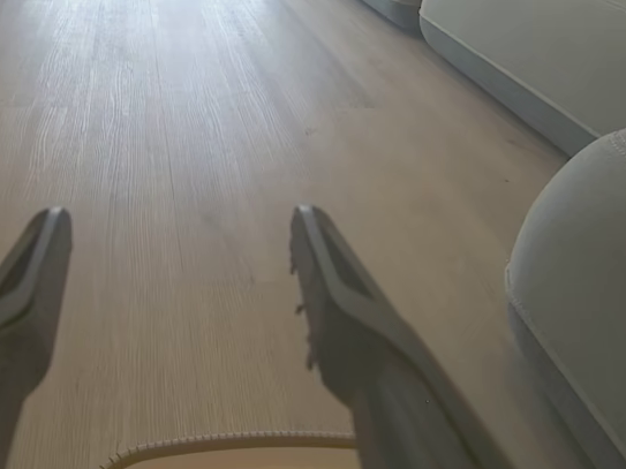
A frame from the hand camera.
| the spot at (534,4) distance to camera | 1.27 metres |
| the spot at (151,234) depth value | 0.88 metres |
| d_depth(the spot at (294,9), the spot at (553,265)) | 1.29 metres |
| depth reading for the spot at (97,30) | 1.57 metres |
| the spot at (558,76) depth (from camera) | 1.22 metres |
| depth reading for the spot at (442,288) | 0.91 metres |
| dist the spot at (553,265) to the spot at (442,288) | 0.25 metres |
